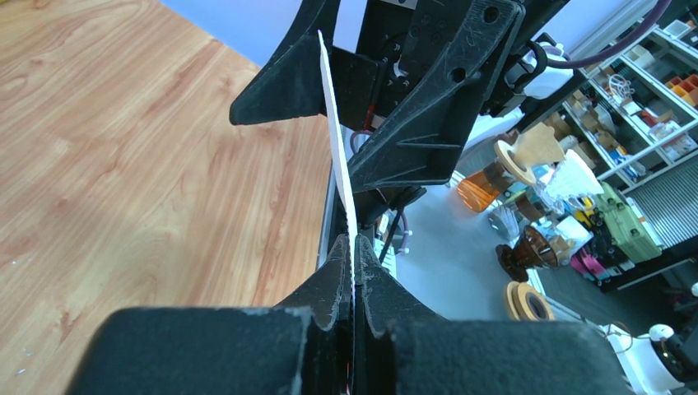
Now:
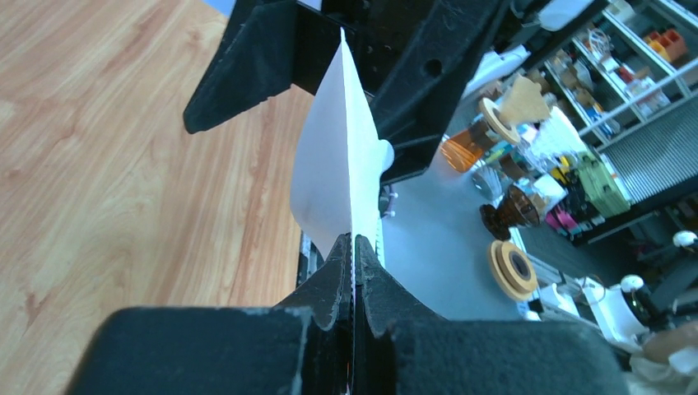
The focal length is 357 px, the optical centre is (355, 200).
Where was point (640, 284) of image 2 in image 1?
[670, 333]
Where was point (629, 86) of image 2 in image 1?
[652, 129]
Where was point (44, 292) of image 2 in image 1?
[78, 311]
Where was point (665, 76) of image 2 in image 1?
[690, 119]
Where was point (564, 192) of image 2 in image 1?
[589, 235]
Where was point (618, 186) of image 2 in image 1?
[647, 230]
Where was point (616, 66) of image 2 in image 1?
[638, 109]
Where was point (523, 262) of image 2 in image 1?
[541, 305]
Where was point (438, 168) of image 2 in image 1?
[454, 207]
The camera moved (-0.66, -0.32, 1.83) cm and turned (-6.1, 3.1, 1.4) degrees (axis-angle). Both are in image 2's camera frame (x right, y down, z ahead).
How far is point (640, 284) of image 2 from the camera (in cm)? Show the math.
Match in image 1: (670, 333)
Lens distortion: small
Without the rotation = (670, 333) rotated by (6.1, -3.1, -1.4) degrees = (631, 280)
Parallax in x = 631 − 640 = -9 px, too small to triangulate
Depth ≈ 79.7 cm
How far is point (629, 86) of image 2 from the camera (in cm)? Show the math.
Match in image 1: (652, 129)
Lens distortion: small
Without the rotation = (652, 129) rotated by (6.1, -3.1, -1.4) degrees = (626, 85)
Parallax in x = 626 − 629 = -3 px, too small to triangulate
Depth ≈ 387.1 cm
